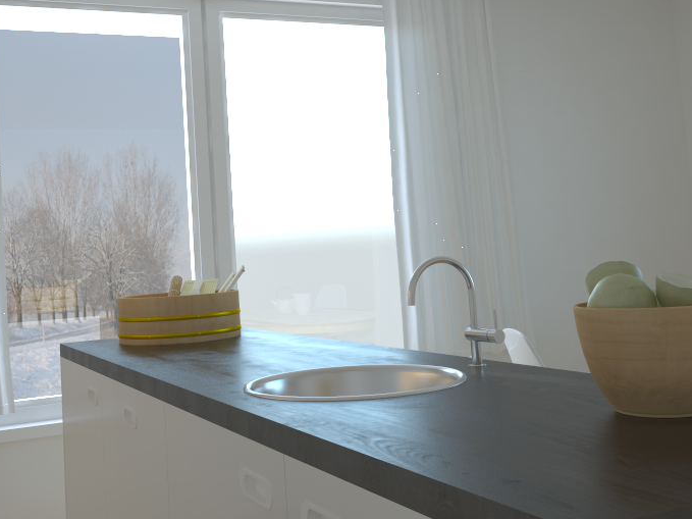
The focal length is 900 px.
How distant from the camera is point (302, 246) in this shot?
4.52 m

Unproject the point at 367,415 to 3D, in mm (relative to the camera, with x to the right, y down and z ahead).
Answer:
(30, 221, 1320)

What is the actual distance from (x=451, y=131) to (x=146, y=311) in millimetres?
2512

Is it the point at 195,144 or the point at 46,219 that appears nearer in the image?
the point at 46,219

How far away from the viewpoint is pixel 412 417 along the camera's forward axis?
4.22 ft

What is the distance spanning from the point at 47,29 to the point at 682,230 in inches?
152

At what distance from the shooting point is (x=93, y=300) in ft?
13.2

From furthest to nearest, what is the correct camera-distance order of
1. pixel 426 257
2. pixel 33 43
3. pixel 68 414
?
pixel 426 257 → pixel 33 43 → pixel 68 414

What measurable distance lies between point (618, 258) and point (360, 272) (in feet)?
5.40

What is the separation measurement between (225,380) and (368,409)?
1.59ft

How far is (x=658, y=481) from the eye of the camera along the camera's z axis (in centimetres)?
89

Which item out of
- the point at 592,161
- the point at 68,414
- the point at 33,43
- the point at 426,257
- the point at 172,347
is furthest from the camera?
the point at 592,161

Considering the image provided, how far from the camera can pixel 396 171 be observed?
4.64 meters

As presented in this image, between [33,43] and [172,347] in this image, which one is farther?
[33,43]

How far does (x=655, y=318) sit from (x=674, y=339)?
0.11ft

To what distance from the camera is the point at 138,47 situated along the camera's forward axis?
415 centimetres

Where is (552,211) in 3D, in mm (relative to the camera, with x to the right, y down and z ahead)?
(1160, -273, 5134)

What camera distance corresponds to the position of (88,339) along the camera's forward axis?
403 centimetres

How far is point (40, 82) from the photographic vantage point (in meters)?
3.94

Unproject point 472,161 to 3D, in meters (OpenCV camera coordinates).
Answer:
(0.67, -0.52, 4.81)

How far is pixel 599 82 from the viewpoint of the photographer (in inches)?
210

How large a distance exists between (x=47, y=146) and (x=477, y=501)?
137 inches

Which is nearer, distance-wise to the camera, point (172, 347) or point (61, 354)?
point (172, 347)
